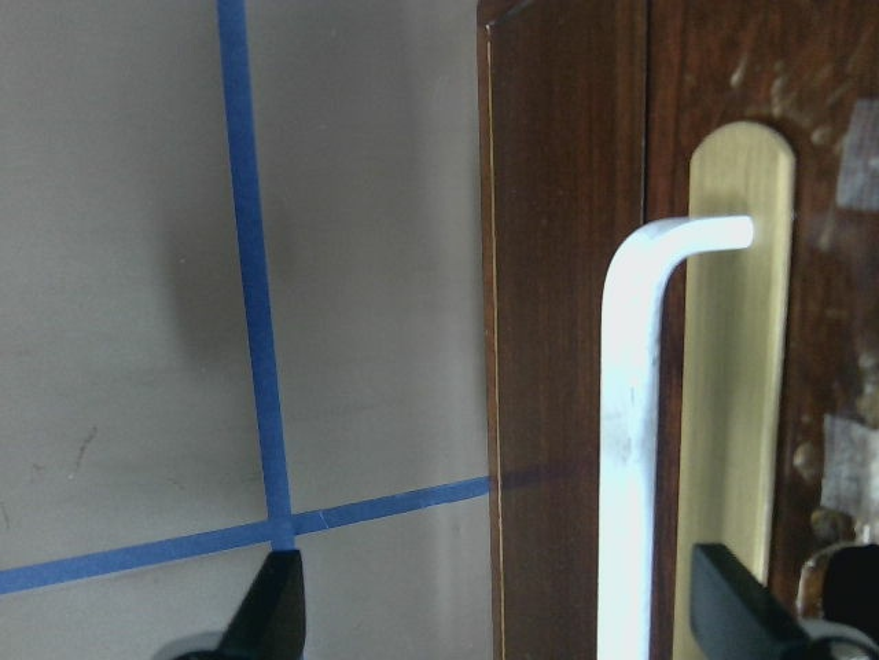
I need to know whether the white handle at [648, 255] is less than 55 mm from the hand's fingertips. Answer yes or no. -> no
